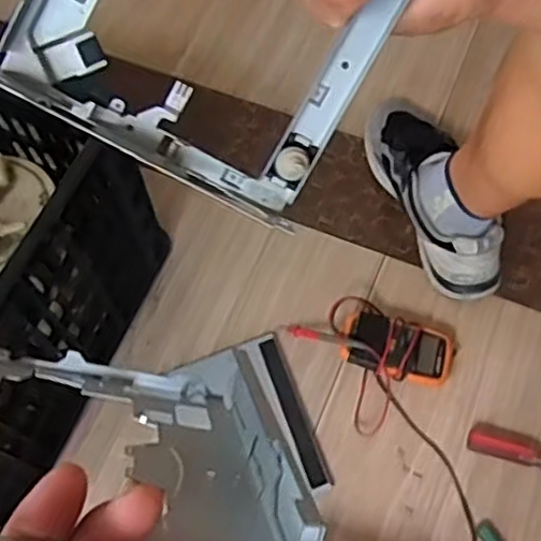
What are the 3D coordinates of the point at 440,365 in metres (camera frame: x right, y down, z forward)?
(0.184, 0.100, 0.767)

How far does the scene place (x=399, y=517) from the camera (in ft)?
2.38

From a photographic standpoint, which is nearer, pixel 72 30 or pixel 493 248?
pixel 72 30

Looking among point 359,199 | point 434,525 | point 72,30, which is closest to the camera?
point 72,30

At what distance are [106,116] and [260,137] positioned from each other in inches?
27.80

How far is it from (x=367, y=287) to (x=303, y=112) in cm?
56.2

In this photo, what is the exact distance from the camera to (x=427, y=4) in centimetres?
26.3

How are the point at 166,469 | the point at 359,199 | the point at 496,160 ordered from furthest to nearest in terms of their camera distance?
the point at 359,199 > the point at 496,160 > the point at 166,469

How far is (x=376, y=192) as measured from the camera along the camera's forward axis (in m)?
0.86

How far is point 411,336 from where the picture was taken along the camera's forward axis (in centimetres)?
75.9

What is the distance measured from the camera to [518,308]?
799 millimetres

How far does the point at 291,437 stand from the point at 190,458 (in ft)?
1.54

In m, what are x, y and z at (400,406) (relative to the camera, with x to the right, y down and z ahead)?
(0.141, 0.144, 0.771)

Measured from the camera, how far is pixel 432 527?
723 millimetres

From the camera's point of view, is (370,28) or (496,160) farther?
(496,160)

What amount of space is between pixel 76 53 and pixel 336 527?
579 mm

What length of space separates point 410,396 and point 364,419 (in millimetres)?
57

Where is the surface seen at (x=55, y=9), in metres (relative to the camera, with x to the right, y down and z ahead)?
(-0.080, -0.098, 0.255)

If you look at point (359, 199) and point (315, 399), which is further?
point (359, 199)

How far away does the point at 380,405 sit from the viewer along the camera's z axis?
772mm

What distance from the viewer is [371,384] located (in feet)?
2.56

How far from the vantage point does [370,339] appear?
29.76 inches

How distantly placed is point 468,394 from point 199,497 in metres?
0.56
